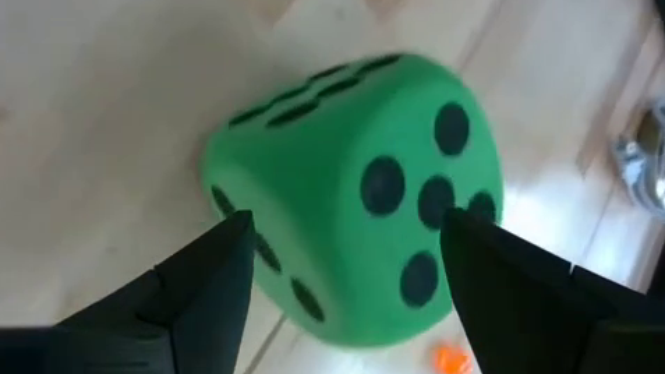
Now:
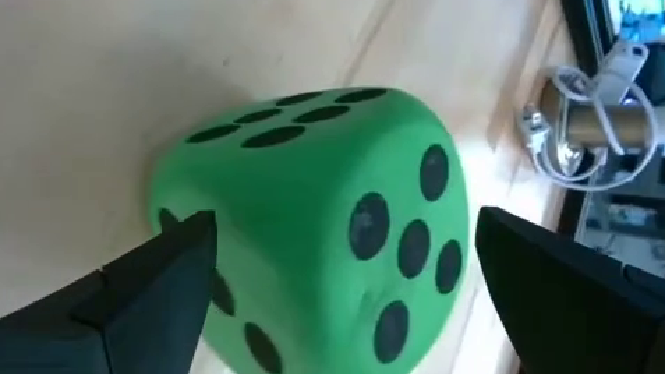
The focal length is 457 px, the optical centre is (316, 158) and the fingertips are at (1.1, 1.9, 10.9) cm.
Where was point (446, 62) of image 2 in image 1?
[536, 89]
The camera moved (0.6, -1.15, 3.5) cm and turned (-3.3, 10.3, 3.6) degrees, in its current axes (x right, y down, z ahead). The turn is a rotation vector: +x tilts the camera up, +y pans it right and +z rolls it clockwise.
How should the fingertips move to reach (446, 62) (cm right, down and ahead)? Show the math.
Same point in image 1: (536, 89)
Lens distortion: small
With the camera's turn undone = (536, 89) rotated by (3.3, -10.3, -3.6) degrees = (439, 57)
Parallax in x = 439 - 446 = -7 px, too small to triangulate
Depth by eye ~ 29.3 cm
Right of the camera = (x - centre x) * depth / focal length = (446 - 316) * 29.3 / 457 = 8.3 cm
Down from the camera = (y - centre y) * depth / focal length = (62 - 158) * 29.3 / 457 = -6.2 cm
From the fingertips = (right, down, depth) - fingertips = (8.3, -6.2, 29.3) - (1.1, 1.9, 10.9) = (7.2, -8.1, 18.4) cm
Would the fingertips close on that exact spot? no
